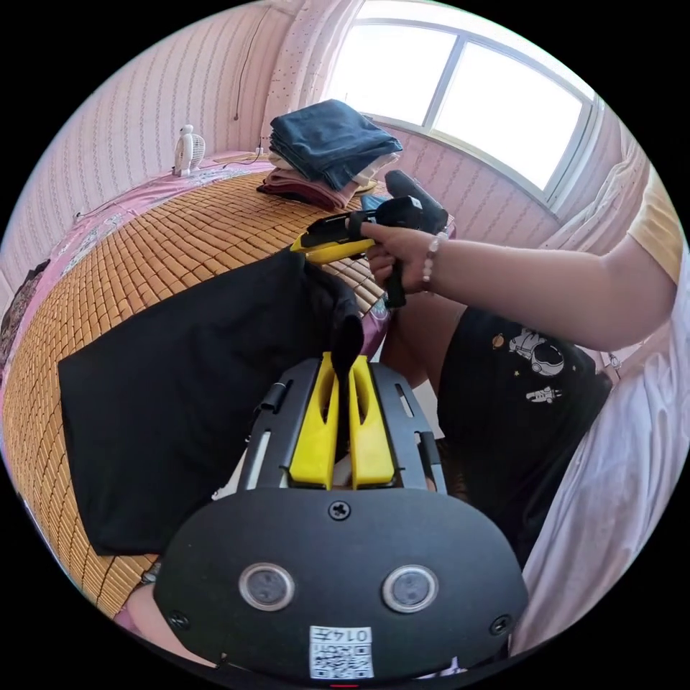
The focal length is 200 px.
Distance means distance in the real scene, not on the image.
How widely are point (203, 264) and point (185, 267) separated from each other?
3.8 cm

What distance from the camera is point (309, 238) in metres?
0.253

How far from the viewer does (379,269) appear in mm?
243

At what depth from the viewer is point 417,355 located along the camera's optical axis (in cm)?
34.3

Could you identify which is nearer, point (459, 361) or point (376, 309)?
point (459, 361)

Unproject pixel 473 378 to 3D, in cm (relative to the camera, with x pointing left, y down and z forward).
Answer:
(-15.9, 3.4, 22.6)

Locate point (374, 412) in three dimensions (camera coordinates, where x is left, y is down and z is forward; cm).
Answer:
(-1.2, 2.6, 8.3)

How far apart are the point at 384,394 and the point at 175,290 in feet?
1.128

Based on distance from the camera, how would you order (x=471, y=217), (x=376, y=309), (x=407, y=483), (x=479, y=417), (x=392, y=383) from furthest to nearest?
(x=471, y=217), (x=376, y=309), (x=479, y=417), (x=392, y=383), (x=407, y=483)

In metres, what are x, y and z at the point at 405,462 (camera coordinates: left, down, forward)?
(-0.021, 0.039, 0.063)

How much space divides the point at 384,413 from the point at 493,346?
21.4 centimetres

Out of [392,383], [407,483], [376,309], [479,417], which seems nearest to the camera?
[407,483]

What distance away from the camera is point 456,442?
0.787 ft

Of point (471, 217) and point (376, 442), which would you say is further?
point (471, 217)

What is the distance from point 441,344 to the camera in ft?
0.926

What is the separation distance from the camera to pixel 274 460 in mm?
62

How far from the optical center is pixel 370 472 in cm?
6.1

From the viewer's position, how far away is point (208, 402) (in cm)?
17.0

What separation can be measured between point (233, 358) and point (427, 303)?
11.41 inches

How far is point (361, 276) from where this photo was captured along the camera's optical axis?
0.336 metres

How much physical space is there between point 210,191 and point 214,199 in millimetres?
118

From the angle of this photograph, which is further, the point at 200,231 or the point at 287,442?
the point at 200,231

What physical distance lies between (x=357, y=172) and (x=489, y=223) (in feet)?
4.317
